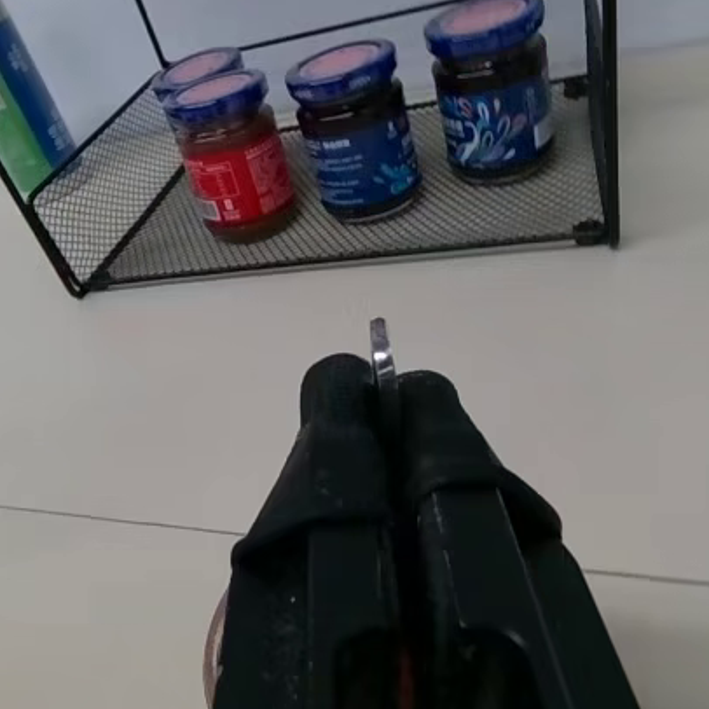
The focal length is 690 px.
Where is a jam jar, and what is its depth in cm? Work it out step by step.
Pixel: (486, 44)
Edge pixels: (438, 91), (549, 83)
Size in pixels = √((549 − 438)² + (91 − 83)²) = 111 px
Real size ≈ 5.4 cm
Distance = focal length × real size ÷ size in pixels = 690 × 5.4 ÷ 111 = 33.6 cm
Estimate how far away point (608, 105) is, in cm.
26.1
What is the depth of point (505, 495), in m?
0.069
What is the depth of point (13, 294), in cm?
43.2
